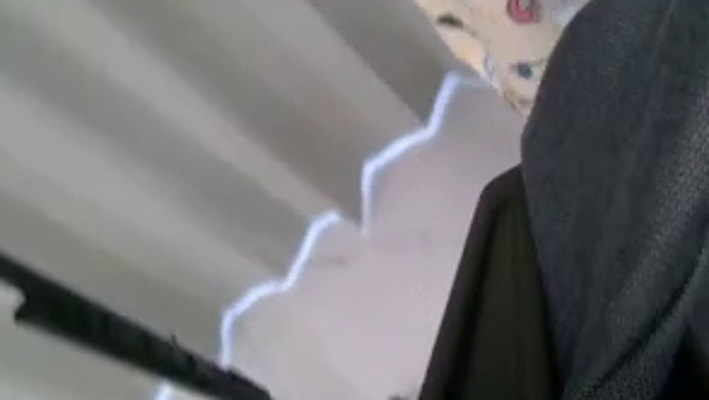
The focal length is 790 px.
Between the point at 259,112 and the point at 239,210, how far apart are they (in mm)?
201

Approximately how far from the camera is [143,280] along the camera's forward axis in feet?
4.88

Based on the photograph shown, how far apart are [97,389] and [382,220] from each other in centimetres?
61.4

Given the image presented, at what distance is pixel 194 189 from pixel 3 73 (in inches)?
13.99

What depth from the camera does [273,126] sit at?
143.3 cm

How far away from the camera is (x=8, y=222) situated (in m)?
1.32

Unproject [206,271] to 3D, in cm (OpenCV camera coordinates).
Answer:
(-27.1, 13.6, 153.7)

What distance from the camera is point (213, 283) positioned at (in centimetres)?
155.8

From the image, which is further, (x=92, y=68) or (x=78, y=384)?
(x=78, y=384)

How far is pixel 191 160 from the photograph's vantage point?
1.41 meters

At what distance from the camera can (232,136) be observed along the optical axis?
1.41 metres

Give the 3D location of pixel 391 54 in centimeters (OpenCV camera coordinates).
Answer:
(7.5, -27.1, 147.1)

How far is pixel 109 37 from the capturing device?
4.058 feet

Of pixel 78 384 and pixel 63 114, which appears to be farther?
pixel 78 384

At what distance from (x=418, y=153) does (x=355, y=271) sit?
0.27 metres

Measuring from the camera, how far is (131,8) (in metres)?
1.23

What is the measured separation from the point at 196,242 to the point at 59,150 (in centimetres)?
29.9

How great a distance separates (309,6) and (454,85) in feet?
1.20

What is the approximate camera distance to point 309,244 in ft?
5.25

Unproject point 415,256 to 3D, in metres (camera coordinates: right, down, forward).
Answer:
(0.117, 0.105, 1.429)
